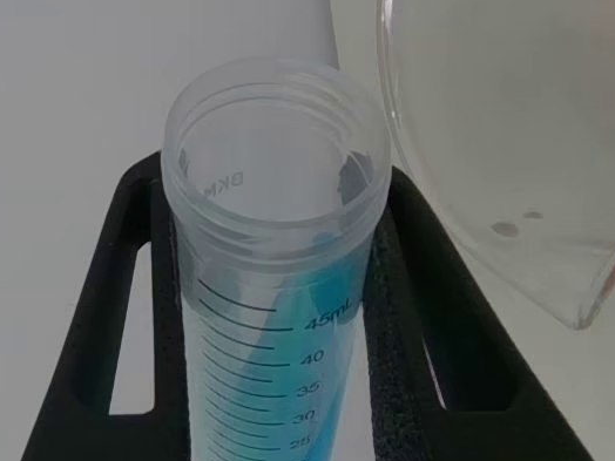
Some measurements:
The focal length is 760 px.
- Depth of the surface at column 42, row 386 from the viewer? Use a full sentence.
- The estimated depth of the surface at column 42, row 386 from the camera is 32.9 cm.
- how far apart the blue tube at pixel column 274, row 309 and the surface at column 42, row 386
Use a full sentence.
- The 3D distance between the blue tube at pixel column 274, row 309 and the surface at column 42, row 386 comes to 25.1 cm.
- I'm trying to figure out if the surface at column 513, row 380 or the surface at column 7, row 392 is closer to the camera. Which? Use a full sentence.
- Comparing how far the surface at column 513, row 380 and the surface at column 7, row 392 are from the camera, the nearer is the surface at column 513, row 380.
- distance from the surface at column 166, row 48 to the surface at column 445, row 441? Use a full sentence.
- The actual distance between the surface at column 166, row 48 and the surface at column 445, row 441 is close to 31.9 cm.
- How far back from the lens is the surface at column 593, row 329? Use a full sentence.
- The scene depth at the surface at column 593, row 329 is 28.2 cm.
